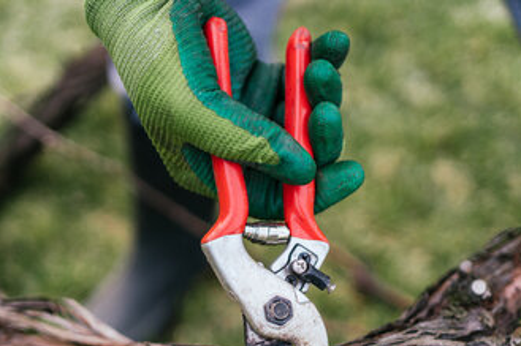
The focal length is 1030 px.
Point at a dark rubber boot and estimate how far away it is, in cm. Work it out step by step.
Position in the image: (152, 253)
Edge pixels: (129, 106), (141, 338)
Span in pixels = √((141 − 129)² + (338 − 106)²) = 232 px
True span ≈ 19.5 cm
Depth = focal length × true span ÷ span in pixels = 1030 × 19.5 ÷ 232 = 86.6 cm
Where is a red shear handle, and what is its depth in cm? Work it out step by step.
Position in the image: (222, 166)
Edge pixels: (217, 18), (230, 234)
Span in pixels = √((230 − 217)² + (234 − 18)²) = 216 px
True span ≈ 10.8 cm
Depth = focal length × true span ÷ span in pixels = 1030 × 10.8 ÷ 216 = 51.5 cm
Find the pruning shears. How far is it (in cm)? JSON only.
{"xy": [287, 274], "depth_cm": 51.5}
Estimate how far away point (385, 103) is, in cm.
109.4
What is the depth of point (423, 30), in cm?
118.3
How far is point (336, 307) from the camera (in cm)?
90.3
